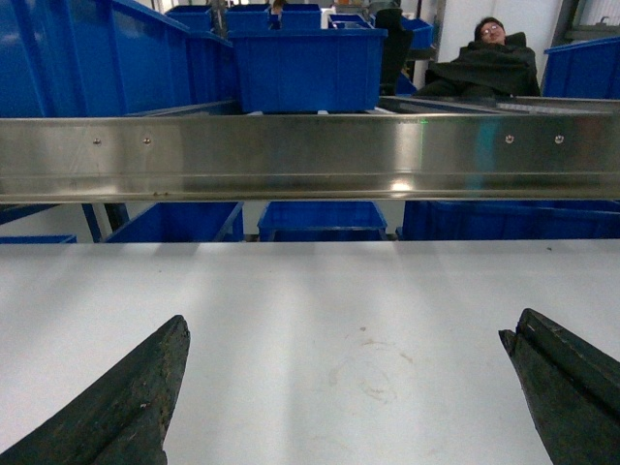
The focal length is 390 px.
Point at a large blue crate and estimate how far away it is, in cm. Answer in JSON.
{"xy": [324, 68], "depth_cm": 87.8}
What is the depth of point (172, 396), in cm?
9.0
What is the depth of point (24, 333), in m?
0.39
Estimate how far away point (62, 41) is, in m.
0.43
